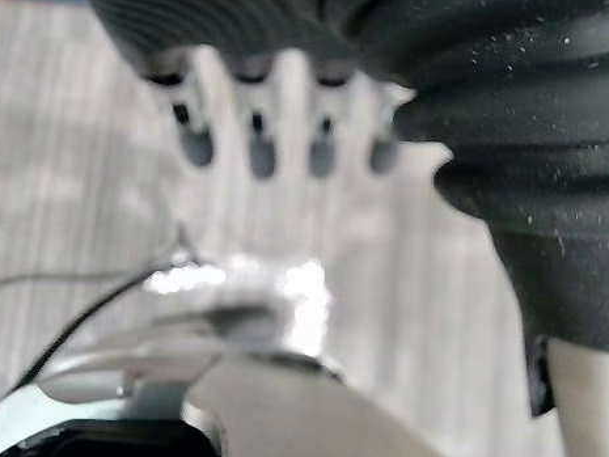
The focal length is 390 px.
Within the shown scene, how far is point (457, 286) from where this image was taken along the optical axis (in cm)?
64.3

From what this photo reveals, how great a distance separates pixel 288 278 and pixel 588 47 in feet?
1.815

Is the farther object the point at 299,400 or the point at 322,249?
the point at 322,249

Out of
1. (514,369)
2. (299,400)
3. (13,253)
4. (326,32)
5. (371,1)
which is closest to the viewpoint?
(371,1)

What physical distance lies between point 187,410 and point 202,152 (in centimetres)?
11.3

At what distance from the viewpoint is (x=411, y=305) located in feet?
2.051

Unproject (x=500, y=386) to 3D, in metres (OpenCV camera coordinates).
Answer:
(0.312, 0.252, 0.641)

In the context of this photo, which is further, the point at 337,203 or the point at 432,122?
the point at 337,203

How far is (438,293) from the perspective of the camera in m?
0.635

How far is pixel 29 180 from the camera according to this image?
22.06 inches

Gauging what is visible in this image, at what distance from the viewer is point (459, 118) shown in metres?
0.066

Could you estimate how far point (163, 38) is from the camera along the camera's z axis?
3.71 inches

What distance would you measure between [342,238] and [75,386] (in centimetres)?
51.5

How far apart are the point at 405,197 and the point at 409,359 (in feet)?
0.830

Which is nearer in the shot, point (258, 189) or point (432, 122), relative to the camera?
point (432, 122)

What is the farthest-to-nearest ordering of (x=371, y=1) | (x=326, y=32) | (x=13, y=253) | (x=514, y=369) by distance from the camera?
(x=514, y=369), (x=13, y=253), (x=326, y=32), (x=371, y=1)

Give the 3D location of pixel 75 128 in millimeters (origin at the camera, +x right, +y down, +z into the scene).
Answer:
(-341, -148, 579)

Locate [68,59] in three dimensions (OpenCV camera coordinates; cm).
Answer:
(-35.4, -25.4, 59.1)

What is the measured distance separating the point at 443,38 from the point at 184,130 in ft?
0.339

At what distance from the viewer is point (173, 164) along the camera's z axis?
0.593m

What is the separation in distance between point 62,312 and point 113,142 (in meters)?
0.261

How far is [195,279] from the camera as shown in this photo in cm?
57.6

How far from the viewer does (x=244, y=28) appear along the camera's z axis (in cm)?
8.8
